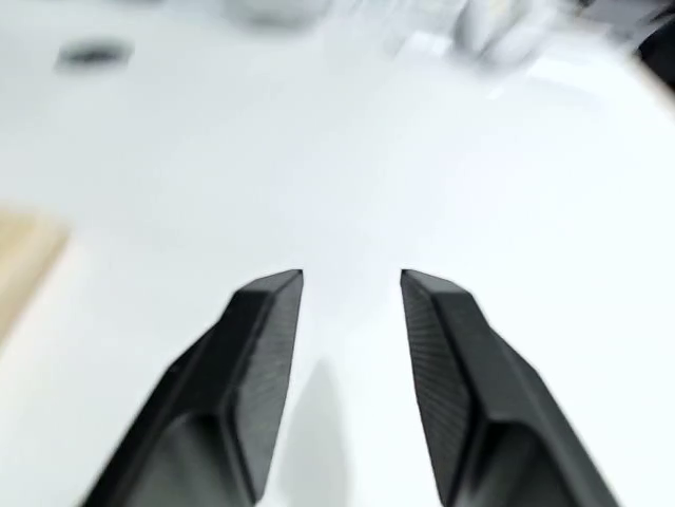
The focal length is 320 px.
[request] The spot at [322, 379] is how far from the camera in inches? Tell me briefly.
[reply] It's 5 in away.
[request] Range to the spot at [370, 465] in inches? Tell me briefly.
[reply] Close to 4 in.
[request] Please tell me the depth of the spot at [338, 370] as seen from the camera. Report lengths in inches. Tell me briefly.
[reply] Roughly 5 in.
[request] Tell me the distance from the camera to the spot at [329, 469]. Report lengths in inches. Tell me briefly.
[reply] Maybe 4 in.
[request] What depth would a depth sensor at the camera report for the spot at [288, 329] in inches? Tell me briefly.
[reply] Maybe 3 in.
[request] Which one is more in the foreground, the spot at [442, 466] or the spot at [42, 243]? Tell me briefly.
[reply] The spot at [442, 466].
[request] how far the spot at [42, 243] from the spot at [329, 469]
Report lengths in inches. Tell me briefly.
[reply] About 7 in, straight-line.
